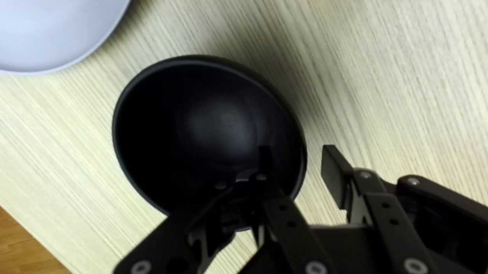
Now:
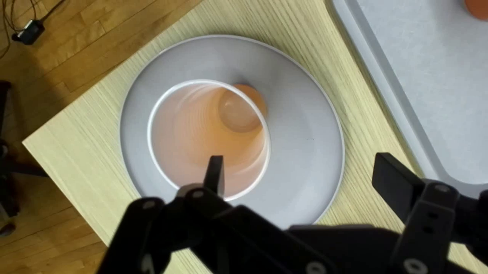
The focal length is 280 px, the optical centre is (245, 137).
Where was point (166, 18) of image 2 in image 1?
out of view
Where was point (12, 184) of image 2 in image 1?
out of view
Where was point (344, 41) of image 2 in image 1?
out of view
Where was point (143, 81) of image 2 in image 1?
out of view
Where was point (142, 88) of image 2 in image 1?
out of view
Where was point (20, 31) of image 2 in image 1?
out of view
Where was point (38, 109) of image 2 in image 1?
out of view
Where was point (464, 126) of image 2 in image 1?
out of view
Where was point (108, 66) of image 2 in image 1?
out of view
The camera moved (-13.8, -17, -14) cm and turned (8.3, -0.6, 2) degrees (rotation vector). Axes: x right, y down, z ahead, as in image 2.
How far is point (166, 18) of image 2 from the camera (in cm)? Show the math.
Same point in image 1: out of view, so can't triangulate
Estimated depth ≈ 103.5 cm
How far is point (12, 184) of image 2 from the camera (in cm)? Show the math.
Same point in image 1: out of view, so can't triangulate
Estimated depth ≈ 142.8 cm
